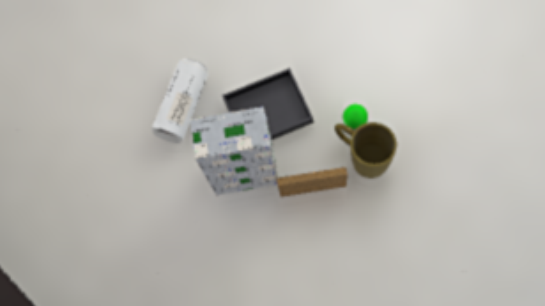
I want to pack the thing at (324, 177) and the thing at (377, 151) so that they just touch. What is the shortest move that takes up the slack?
1.7 centimeters

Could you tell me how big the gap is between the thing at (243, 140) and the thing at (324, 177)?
0.9 centimeters

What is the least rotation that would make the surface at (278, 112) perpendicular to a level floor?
90°

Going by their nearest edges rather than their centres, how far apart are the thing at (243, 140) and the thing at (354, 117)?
12.4 centimeters

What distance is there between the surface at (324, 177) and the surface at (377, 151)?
12.9 centimeters

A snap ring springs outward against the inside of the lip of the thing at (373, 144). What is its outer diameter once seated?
6.5 centimeters

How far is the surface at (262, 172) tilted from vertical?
0°

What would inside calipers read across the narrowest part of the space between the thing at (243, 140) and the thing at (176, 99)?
5.3 centimeters

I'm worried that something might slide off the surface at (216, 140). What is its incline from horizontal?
0°

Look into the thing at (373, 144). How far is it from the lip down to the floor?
8.4 centimeters

